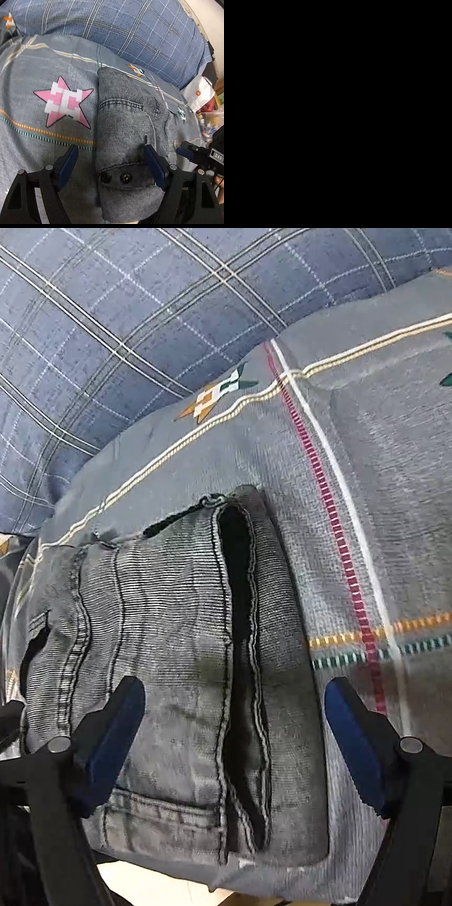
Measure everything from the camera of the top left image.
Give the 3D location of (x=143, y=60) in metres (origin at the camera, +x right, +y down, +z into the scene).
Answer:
(0.147, -0.249, 0.449)

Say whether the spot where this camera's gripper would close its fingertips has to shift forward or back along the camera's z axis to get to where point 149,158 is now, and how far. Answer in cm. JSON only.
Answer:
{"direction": "back", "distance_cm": 3.5}

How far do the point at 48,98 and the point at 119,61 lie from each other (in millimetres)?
278

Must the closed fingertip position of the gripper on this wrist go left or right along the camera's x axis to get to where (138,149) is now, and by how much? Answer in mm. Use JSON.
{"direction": "right", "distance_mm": 35}

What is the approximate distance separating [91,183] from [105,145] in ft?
0.210

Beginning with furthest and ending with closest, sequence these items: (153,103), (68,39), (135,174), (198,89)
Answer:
(198,89) > (68,39) > (153,103) > (135,174)

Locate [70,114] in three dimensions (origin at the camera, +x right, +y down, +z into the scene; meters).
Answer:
(-0.068, 0.004, 0.164)

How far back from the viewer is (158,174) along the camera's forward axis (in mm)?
73

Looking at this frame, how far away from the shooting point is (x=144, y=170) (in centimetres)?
10.7

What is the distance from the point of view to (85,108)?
18.4 centimetres

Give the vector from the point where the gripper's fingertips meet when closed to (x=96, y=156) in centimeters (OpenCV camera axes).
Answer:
(-1.8, 1.9, 0.7)

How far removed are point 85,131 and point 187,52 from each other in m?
0.674

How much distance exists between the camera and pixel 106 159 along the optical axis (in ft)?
0.396

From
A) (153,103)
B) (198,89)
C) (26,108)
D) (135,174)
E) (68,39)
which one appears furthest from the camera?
(198,89)

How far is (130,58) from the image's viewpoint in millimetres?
437

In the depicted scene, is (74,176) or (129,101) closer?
(74,176)

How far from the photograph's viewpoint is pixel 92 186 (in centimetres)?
12.3

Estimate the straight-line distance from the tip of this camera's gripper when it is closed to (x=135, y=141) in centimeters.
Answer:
3.3

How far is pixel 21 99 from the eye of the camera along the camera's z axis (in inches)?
5.03

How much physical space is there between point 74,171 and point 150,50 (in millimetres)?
516

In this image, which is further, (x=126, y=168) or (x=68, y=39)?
(x=68, y=39)

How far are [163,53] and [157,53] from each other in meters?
0.035

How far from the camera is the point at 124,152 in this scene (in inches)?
4.77

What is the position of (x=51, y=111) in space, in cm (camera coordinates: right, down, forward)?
(-9.6, -0.2, 14.8)

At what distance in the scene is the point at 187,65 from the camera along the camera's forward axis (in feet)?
1.629

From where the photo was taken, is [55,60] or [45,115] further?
[55,60]

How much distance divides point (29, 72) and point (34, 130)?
124 mm
